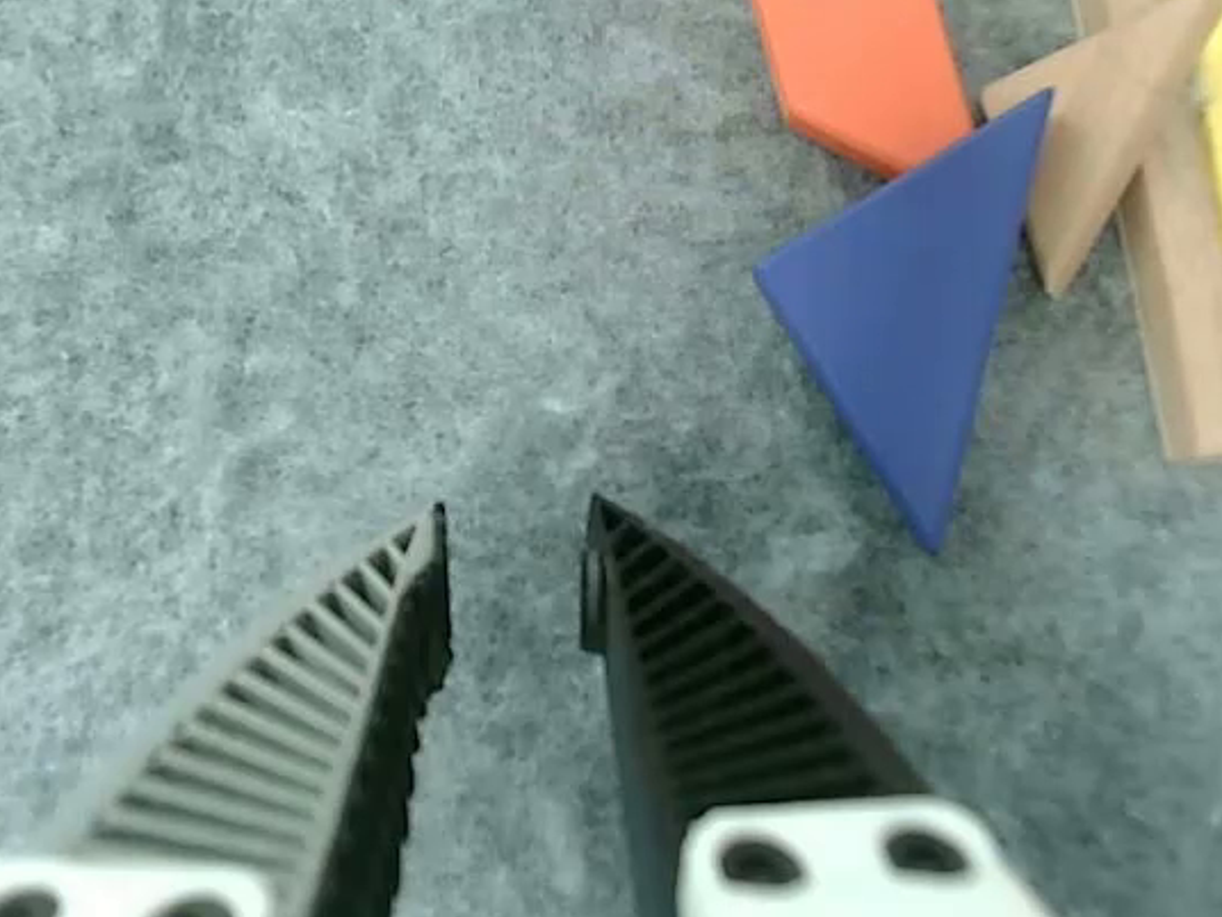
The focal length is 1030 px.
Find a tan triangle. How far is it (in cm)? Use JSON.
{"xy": [1120, 78], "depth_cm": 14.4}
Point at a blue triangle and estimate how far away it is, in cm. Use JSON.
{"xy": [885, 295], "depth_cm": 14.4}
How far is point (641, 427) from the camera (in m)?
0.154
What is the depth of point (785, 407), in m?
0.154
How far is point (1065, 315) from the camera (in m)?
0.155
